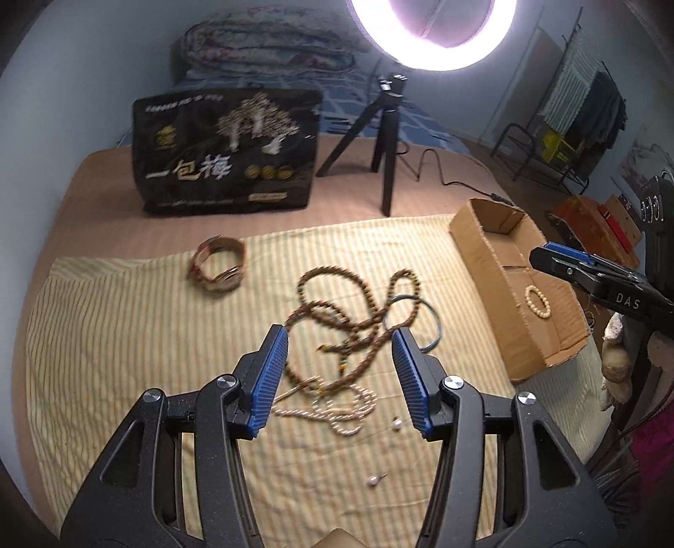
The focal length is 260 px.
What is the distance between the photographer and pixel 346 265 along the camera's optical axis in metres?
0.29

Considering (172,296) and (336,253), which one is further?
(336,253)

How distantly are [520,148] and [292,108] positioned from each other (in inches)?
75.10

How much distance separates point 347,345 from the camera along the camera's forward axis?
233mm

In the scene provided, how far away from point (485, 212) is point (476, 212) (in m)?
0.02

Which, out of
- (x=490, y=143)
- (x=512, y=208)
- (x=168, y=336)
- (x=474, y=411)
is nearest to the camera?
(x=474, y=411)

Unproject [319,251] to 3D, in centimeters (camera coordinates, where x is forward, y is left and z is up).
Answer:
(29.5, 2.1, 1.7)

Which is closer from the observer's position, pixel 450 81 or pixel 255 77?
pixel 255 77

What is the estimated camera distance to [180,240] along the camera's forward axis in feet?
0.87

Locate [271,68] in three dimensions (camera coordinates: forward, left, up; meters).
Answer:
(0.756, 0.252, 0.755)

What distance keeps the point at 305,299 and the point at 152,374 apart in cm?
16.8

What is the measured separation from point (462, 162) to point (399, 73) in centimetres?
41.0

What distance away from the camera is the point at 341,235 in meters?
0.32

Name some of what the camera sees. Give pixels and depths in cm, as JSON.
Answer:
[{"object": "striped cloth", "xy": [127, 337], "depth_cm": 17.9}]

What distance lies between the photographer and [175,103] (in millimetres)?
205

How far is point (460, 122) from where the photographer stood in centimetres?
162.0

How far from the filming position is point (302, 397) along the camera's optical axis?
199 mm

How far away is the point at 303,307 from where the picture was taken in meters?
0.24
